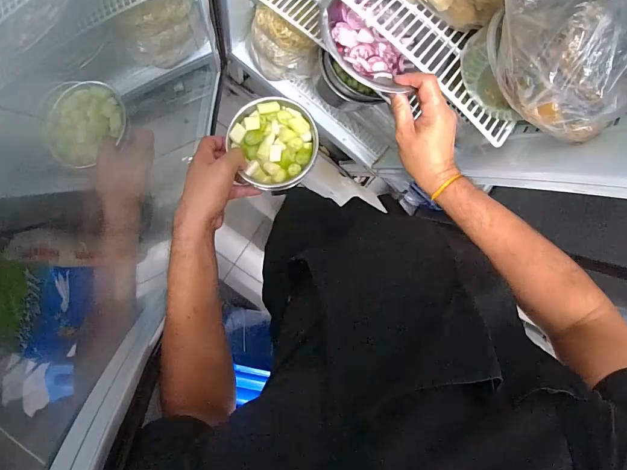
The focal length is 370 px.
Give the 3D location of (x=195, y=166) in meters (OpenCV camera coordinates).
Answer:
(-0.148, -0.083, 0.441)

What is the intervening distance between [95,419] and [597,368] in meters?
0.450

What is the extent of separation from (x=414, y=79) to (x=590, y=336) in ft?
1.139

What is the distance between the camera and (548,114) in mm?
285

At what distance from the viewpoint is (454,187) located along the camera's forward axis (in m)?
0.413

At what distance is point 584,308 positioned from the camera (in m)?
0.308

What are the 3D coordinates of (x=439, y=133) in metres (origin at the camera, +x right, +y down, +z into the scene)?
(0.146, -0.118, 0.403)

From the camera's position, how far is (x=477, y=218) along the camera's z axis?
1.304 ft

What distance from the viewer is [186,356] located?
0.384 metres

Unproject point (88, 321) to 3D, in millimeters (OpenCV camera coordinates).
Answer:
(-564, 218, 787)

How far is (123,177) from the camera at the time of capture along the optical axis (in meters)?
1.068

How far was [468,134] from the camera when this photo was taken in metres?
0.491

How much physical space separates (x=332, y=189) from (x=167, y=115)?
25.16 inches

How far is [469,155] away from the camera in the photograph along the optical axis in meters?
0.495

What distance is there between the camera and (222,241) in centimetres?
138.5

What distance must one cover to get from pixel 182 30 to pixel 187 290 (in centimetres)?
56.8
